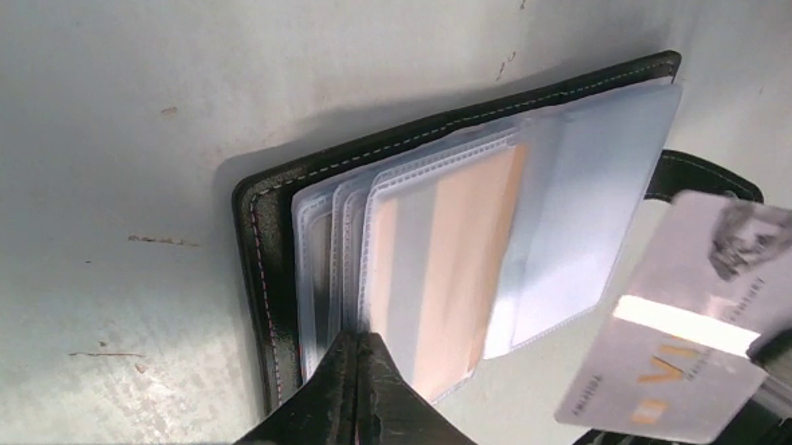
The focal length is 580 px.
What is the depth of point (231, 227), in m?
0.12
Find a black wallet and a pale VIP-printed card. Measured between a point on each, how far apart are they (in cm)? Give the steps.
Black wallet: at (685, 173), depth ~ 20.8 cm
Pale VIP-printed card: at (745, 267), depth ~ 15.9 cm
Offset across the image ~ 3.7 cm
Depth offset = 20.8 - 15.9 = 4.9 cm
Distance = sqrt(offset across the image**2 + depth offset**2) = sqrt(3.7**2 + 4.9**2) = 6.1 cm
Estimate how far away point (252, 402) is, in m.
0.16
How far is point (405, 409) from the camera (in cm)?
9.3
